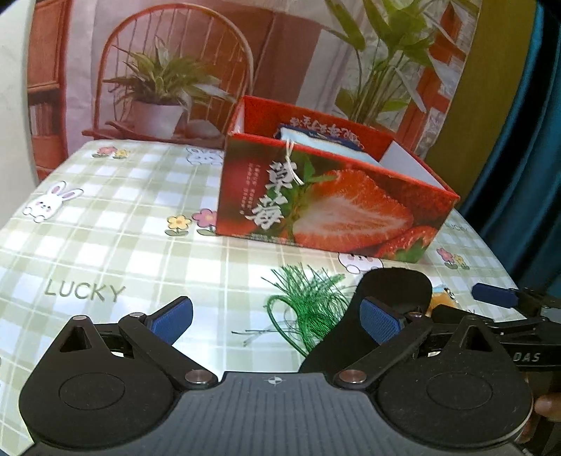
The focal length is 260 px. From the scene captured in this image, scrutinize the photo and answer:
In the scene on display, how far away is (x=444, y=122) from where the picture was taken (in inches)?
21.78

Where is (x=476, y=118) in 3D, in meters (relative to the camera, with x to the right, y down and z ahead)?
(0.596, -0.349, 0.529)

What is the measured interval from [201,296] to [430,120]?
67.4 cm

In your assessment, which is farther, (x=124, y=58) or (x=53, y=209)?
(x=124, y=58)

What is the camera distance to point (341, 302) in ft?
0.89

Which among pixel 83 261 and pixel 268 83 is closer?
pixel 83 261

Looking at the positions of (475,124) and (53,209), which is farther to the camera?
(475,124)

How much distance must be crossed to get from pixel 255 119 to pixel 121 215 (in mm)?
272

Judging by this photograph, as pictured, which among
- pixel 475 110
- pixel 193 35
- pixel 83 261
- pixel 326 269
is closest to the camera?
pixel 83 261

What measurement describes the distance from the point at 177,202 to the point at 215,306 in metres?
0.17

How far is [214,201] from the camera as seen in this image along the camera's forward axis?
36.4cm

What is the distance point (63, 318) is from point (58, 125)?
668 mm

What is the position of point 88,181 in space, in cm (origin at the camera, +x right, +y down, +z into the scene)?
(-28.5, -9.0, 33.3)

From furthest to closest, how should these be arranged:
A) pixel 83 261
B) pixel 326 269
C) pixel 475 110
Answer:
pixel 475 110
pixel 326 269
pixel 83 261

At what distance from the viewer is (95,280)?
21.7 cm

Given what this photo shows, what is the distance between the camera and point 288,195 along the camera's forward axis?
0.28 meters

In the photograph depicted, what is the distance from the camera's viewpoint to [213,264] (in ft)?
0.90

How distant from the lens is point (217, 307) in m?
0.23

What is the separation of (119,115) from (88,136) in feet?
0.44

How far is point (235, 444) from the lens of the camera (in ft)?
0.13

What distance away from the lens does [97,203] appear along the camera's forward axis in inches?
11.83

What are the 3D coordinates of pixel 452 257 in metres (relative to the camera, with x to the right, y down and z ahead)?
(0.345, 0.036, 0.415)

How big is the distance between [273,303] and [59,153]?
2.559 ft
